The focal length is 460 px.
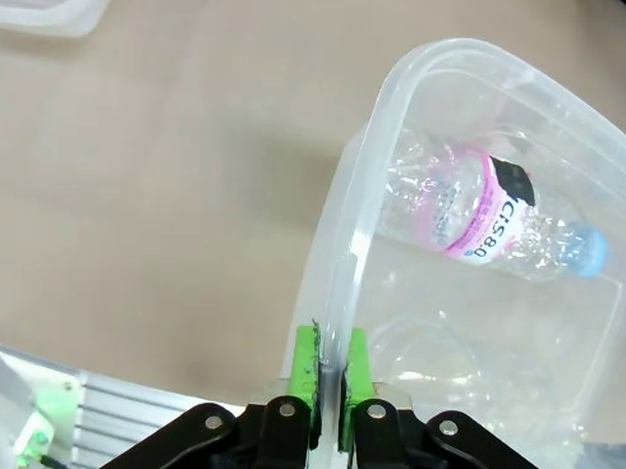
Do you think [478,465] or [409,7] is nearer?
[478,465]

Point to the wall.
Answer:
[328,373]

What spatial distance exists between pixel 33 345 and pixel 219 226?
194 mm

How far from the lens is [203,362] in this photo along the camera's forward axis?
1.273 ft

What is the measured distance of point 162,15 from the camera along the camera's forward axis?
1.162 ft

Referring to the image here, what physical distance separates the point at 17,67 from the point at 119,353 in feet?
0.871

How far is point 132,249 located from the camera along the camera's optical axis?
0.364 m

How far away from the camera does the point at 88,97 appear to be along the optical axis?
0.345 m

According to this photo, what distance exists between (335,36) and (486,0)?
17.2 cm

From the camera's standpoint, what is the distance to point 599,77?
45.7 centimetres

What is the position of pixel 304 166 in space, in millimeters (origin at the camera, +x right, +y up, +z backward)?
(-7, 59, -403)

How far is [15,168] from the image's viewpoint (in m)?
0.329

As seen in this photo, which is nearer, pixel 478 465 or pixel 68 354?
pixel 478 465

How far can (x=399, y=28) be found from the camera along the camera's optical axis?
1.304 ft

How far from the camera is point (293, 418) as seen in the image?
0.102 m

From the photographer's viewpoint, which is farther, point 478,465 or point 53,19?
point 53,19

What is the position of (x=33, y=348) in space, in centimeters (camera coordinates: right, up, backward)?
(-23.8, -9.6, -33.8)

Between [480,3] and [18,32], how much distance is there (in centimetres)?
44.0
